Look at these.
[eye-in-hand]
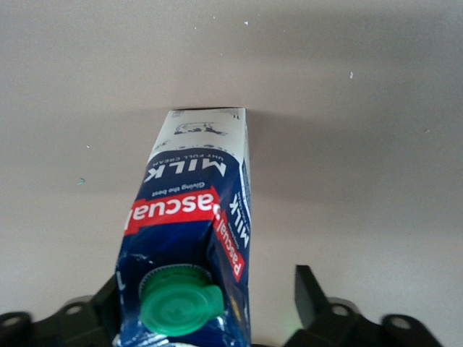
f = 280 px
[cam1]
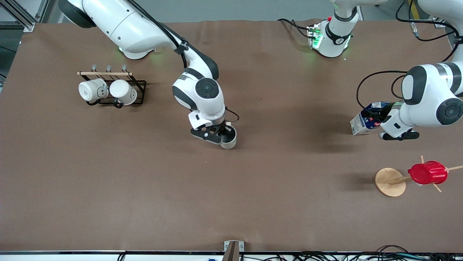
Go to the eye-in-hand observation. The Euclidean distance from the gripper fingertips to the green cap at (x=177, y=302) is 5.6 centimetres.
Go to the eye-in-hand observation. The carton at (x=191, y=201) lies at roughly 12.7 centimetres from the camera.
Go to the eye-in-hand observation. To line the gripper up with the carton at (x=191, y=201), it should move 0.9 centimetres left and 5.4 centimetres up.
